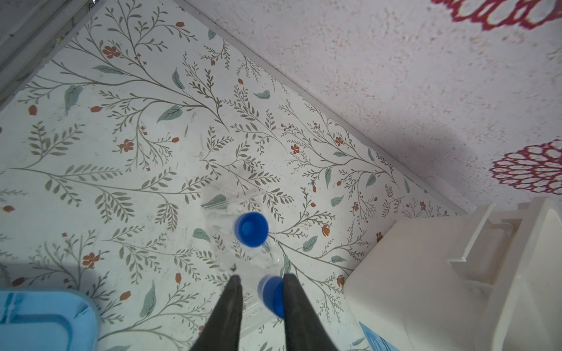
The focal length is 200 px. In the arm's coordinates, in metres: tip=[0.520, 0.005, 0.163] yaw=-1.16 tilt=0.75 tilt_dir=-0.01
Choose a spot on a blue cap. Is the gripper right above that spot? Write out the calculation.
Blue cap: pixel (250, 225)
Going straight down, the gripper lands at: (216, 244)
Gap right in the image ≈ -0.007 m, ignoring height (the point only appears right of the landing spot because of the viewpoint)
Gap up in the image ≈ 0.027 m
Image right, in the arm's axes = (cos(yaw), sin(yaw)) = (cos(-1.16), sin(-1.16)) = (0.399, -0.917)
Image up, in the arm's axes = (-sin(yaw), cos(yaw)) = (0.917, 0.399)
Move = gap right × image right + gap up × image up = -0.007 × (0.399, -0.917) + 0.027 × (0.917, 0.399) = (0.022, 0.017) m
Goal = tip + move = (0.520, 0.005) + (0.022, 0.017) = (0.542, 0.022) m
Distance to move = √(0.022² + 0.017²) = 0.028 m
Lined up (within 0.02 m)? 0.028 ≥ 0.02, so no
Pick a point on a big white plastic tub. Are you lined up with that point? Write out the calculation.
Big white plastic tub: pixel (457, 282)
Going straight down, the gripper lands at: (216, 244)
Gap right in the image ≈ 0.214 m
Gap up in the image ≈ -0.029 m
Image right, in the arm's axes = (cos(yaw), sin(yaw)) = (cos(-1.16), sin(-1.16)) = (0.399, -0.917)
Image up, in the arm's axes = (-sin(yaw), cos(yaw)) = (0.917, 0.399)
Move = gap right × image right + gap up × image up = 0.214 × (0.399, -0.917) + (-0.029) × (0.917, 0.399) = (0.059, -0.208) m
Goal = tip + move = (0.520, 0.005) + (0.059, -0.208) = (0.579, -0.203) m
Distance to move = √(0.059² + (-0.208)²) = 0.216 m
Lined up (within 0.02 m)? 0.216 ≥ 0.02, so no
